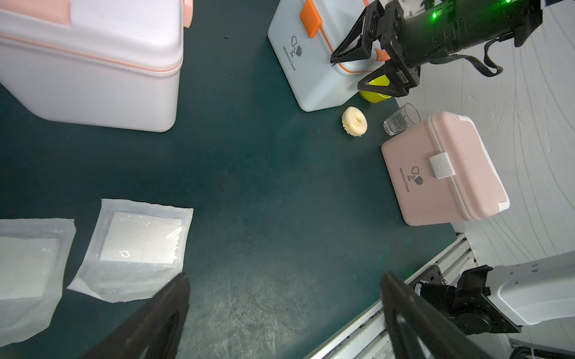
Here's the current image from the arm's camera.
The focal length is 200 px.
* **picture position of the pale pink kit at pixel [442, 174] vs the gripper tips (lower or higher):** higher
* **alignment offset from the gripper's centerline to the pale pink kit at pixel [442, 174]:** right: 31.7cm; down: 9.4cm
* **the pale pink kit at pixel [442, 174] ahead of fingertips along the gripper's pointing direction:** 29.7cm
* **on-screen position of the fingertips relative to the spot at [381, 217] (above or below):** below
